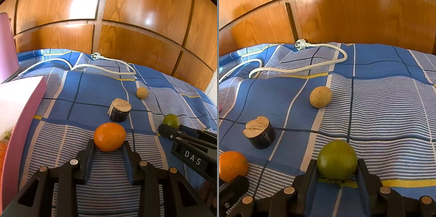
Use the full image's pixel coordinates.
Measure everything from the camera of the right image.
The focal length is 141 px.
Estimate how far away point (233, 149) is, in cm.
14.2
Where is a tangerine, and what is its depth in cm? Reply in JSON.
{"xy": [231, 169], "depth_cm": 10.6}
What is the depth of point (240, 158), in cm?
11.5
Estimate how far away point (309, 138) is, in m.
0.146
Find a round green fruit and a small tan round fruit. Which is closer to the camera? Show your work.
Round green fruit: at (337, 159), depth ≈ 10.1 cm
Small tan round fruit: at (320, 97), depth ≈ 16.6 cm
Compare the depths: 10.1 < 16.6
Answer: round green fruit
